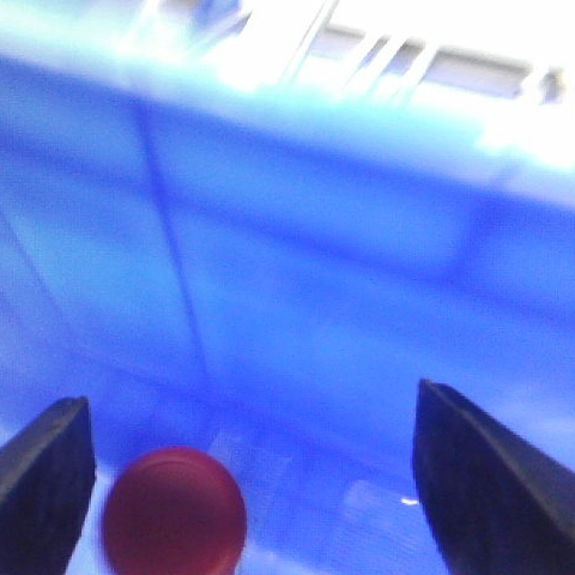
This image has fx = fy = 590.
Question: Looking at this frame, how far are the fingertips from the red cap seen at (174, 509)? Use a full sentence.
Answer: Distance from the claw tips to the red cap seen at (174, 509) is estimated at 2.2 in.

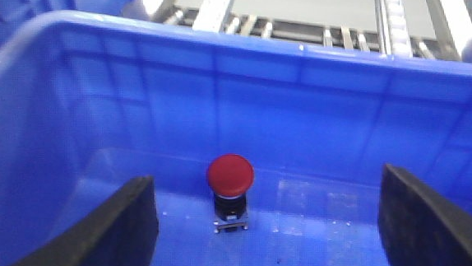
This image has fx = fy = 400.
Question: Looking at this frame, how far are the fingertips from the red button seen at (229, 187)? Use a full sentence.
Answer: Distance from the claw tips to the red button seen at (229, 187) is estimated at 8.4 in.

